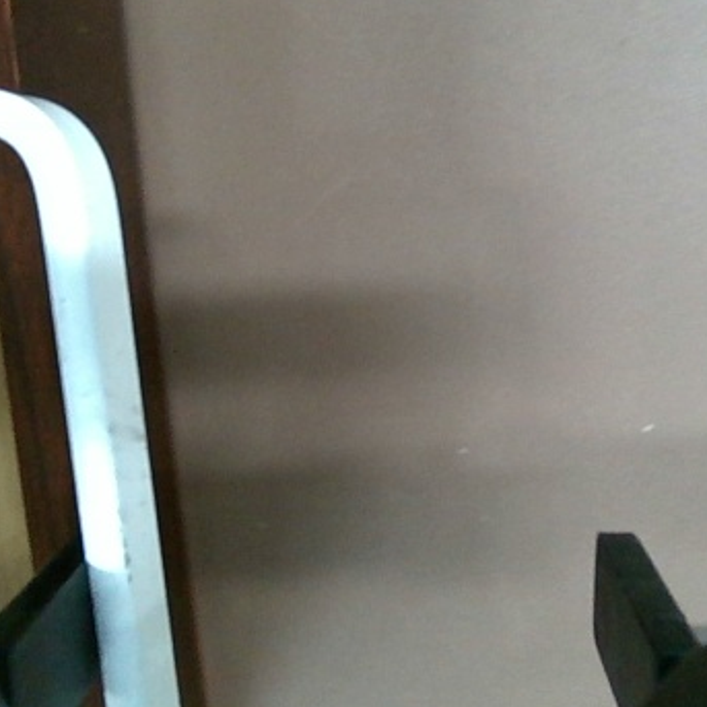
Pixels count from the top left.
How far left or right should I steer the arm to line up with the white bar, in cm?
4.5 cm to the left
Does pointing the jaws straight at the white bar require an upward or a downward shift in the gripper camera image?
up
